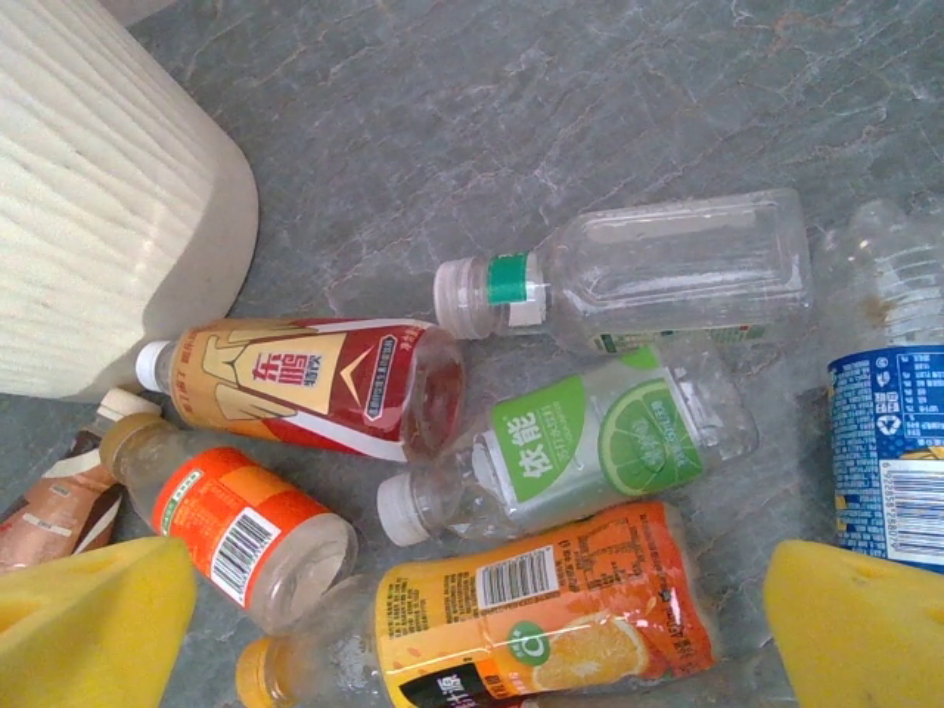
**I'm trying to figure out which is smaller in real life, the barcode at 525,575 or the lime-labelled bottle at 630,428. Which is it?**
barcode

**To drag the lime-labelled bottle at 630,428 across to the orange-juice bottle at 587,604, does it go up or down in the image?**
down

**In which horizontal direction must the lime-labelled bottle at 630,428 be translated to be centred in the frame?**
left

**To reach the barcode in this image, which way should the lime-labelled bottle at 630,428 go vertically?**
down

